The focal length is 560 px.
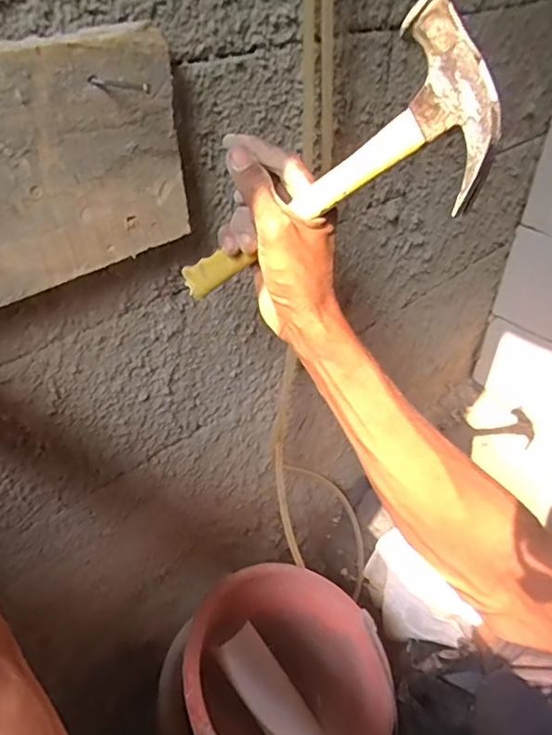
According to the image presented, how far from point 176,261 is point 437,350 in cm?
69.6

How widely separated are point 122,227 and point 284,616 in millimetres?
522

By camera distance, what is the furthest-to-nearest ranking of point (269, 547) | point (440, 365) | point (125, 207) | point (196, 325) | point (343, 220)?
point (440, 365) → point (269, 547) → point (343, 220) → point (196, 325) → point (125, 207)

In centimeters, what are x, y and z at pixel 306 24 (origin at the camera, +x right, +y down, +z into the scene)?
(2.6, -29.6, 48.2)

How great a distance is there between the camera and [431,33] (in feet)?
1.024

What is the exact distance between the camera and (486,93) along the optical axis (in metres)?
0.305

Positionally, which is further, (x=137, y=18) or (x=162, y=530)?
(x=162, y=530)

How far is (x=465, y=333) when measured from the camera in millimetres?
1166

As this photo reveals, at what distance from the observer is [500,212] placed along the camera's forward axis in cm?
100.7

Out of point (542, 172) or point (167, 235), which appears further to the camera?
point (542, 172)

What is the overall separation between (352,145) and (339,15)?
13.1 cm

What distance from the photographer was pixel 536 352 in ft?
3.742

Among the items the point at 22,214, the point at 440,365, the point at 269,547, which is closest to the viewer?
the point at 22,214

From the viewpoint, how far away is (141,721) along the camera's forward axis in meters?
0.754

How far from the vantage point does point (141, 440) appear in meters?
0.624

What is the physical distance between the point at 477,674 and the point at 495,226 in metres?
0.730

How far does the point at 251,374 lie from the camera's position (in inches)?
28.00

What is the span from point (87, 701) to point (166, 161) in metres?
0.698

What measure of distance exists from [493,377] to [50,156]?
1086 millimetres

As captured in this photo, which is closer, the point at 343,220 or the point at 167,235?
the point at 167,235

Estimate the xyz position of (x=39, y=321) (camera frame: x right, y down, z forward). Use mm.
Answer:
(-198, -39, 465)

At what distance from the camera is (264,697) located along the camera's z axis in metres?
0.670

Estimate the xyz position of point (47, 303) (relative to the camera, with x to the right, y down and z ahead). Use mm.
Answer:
(-189, -53, 460)
